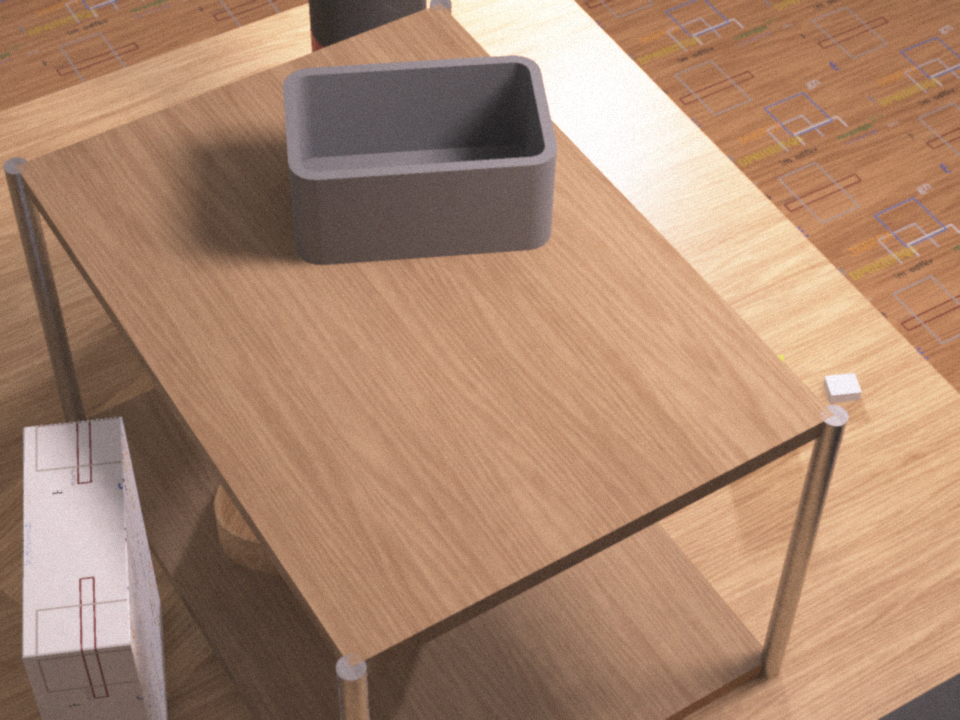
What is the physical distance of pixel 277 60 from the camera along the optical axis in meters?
1.60

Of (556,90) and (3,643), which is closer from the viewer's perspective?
(3,643)

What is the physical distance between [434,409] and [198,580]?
0.30m

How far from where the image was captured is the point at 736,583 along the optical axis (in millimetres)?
1259

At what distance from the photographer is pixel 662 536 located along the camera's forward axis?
1266 mm

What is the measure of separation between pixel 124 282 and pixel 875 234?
1.53 m

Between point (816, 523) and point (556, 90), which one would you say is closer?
point (816, 523)

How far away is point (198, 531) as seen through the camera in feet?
4.14

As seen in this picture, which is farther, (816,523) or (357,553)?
(816,523)

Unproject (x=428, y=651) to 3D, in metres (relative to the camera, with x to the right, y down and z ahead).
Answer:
(-0.033, 0.189, 1.203)

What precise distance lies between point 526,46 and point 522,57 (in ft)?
1.74

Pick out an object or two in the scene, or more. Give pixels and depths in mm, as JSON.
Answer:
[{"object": "box", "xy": [88, 578], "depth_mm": 1004}]

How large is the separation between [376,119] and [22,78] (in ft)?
5.23

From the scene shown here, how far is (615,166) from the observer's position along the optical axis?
1.52m

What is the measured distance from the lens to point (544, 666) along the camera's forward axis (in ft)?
3.93

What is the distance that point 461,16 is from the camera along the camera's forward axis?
1.65 meters

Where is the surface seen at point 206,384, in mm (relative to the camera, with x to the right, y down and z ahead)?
(-150, 13, 1021)

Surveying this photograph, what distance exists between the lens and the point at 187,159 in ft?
3.73
